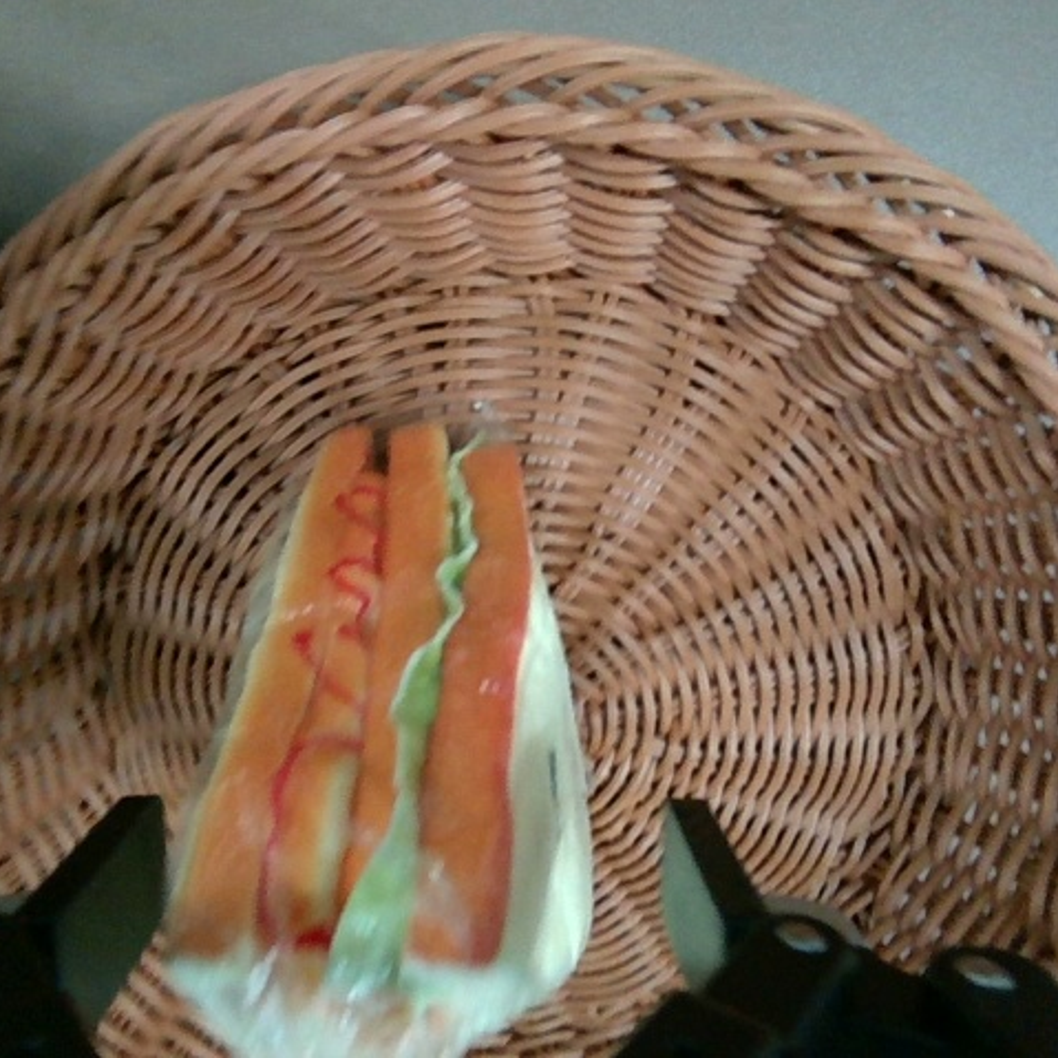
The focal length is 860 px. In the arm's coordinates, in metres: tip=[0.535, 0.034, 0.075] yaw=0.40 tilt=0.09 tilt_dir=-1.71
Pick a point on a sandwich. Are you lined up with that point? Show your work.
Sandwich: pixel (389, 741)
Spot straight below the gripper: (421, 813)
Offset right in the image ≈ 0.000 m
Offset up in the image ≈ 0.030 m
Image right, in the arm's axes = (cos(yaw), sin(yaw)) = (cos(0.40), sin(0.40)) = (0.921, 0.389)
Image up, in the arm's axes = (-sin(yaw), cos(yaw)) = (-0.389, 0.921)
Move = offset right · image right + offset up · image up = 0.000 · (0.921, 0.389) + 0.030 · (-0.389, 0.921) = (-0.012, 0.028) m
New position = tip + move = (0.535, 0.034) + (-0.012, 0.028) = (0.523, 0.062) m
Distance to move = √((-0.012)² + 0.028²) = 0.030 m
Lined up (within 0.02 m)? 0.030 ≥ 0.02, so no
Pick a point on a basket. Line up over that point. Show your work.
Basket: pixel (833, 551)
Spot straight below the gripper: (421, 813)
Offset right in the image ≈ 0.095 m
Offset up in the image ≈ 0.035 m
Image right, in the arm's axes = (cos(yaw), sin(yaw)) = (cos(0.40), sin(0.40)) = (0.921, 0.389)
Image up, in the arm's axes = (-sin(yaw), cos(yaw)) = (-0.389, 0.921)
Move = offset right · image right + offset up · image up = 0.095 · (0.921, 0.389) + 0.035 · (-0.389, 0.921) = (0.074, 0.069) m
New position = tip + move = (0.535, 0.034) + (0.074, 0.069) = (0.609, 0.103) m
Distance to move = √(0.074² + 0.069²) = 0.101 m
Lined up to begin with (within 0.02 m)? 0.101 ≥ 0.02, so no
